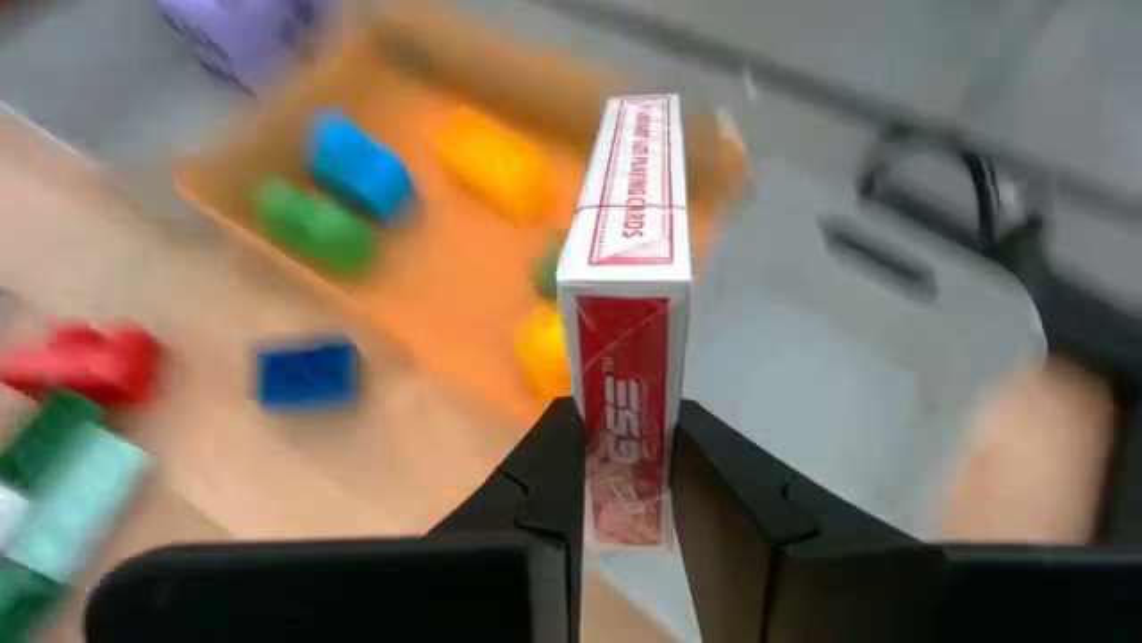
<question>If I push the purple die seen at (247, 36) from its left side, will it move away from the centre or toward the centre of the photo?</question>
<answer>toward the centre</answer>
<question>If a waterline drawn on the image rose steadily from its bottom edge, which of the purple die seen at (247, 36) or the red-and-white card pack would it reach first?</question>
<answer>the red-and-white card pack</answer>
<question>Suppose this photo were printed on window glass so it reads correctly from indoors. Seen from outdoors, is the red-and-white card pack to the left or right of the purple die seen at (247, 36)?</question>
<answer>left</answer>
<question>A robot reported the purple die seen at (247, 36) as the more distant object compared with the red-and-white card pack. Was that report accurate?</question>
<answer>yes</answer>
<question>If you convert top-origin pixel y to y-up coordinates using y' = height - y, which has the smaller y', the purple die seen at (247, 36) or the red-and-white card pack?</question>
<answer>the red-and-white card pack</answer>
